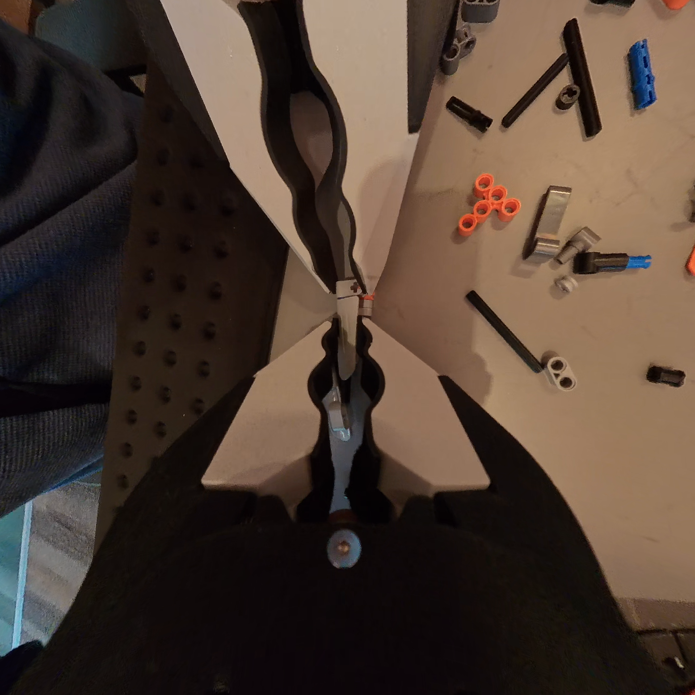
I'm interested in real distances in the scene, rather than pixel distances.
If I drew a straight line from point (x=535, y=65) to point (x=442, y=278), how long would it be? No need to be exact. -> 10 cm
What distance is point (x=203, y=323) from the camera at? No need to be exact. -> 16 cm
Looking at this photo, what's the depth of point (x=158, y=595)? No need to be exact. -> 4 cm
Is point (x=198, y=286) nearer to the camera than point (x=492, y=556), or the other way round? -> Point (x=492, y=556)
Under 29 cm from the camera, point (x=535, y=65)? (Y/N) -> Y
Estimate how far from the lens point (x=442, y=278) is. No need to be exact. -> 14 cm
Straight-line distance, point (x=678, y=81) to point (x=203, y=323)? No need to be exact. -> 23 cm
